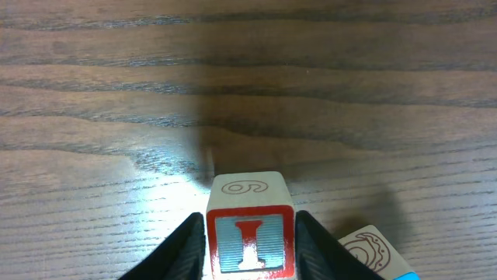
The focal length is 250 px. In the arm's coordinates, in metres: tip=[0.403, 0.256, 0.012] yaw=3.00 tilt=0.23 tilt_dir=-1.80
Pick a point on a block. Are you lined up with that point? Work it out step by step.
Block: pixel (251, 212)
Going straight down, the gripper lands at: (245, 231)
Error right in the picture ≈ 0.002 m
Error up in the picture ≈ 0.013 m
Picture right, in the arm's axes = (cos(yaw), sin(yaw)) = (cos(3.00), sin(3.00)) = (-0.990, 0.141)
Picture up, in the arm's axes = (-sin(yaw), cos(yaw)) = (-0.141, -0.990)
Move = error right × picture right + error up × picture up = 0.002 × (-0.990, 0.141) + 0.013 × (-0.141, -0.990) = (-0.004, -0.013) m
New position = tip + move = (0.403, 0.256) + (-0.004, -0.013) = (0.399, 0.243) m
Distance to move = √((-0.004)² + (-0.013)²) = 0.014 m
Lined up (within 0.02 m)? 0.014 < 0.02, so yes
